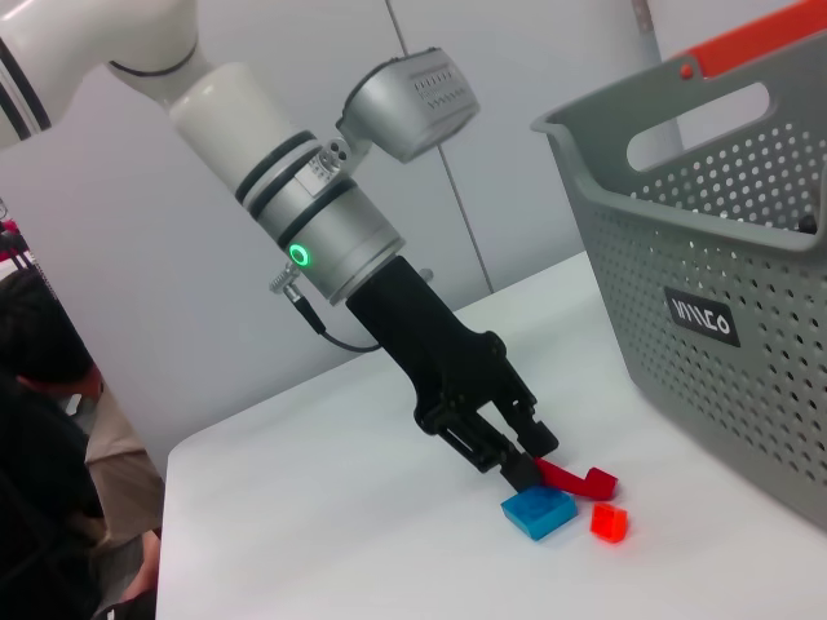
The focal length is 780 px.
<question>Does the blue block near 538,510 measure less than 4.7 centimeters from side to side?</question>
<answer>Yes</answer>
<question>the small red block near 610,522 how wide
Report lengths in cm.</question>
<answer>1.9 centimeters</answer>
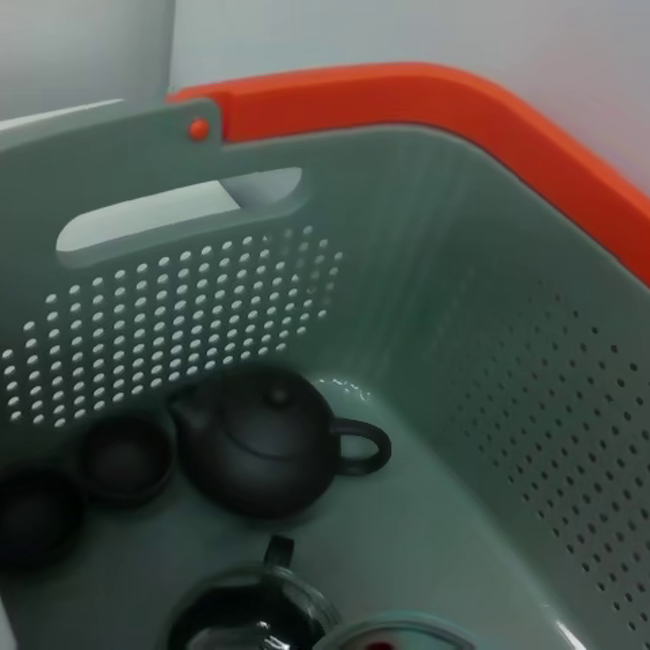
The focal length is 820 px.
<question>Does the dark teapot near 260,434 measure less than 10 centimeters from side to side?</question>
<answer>Yes</answer>
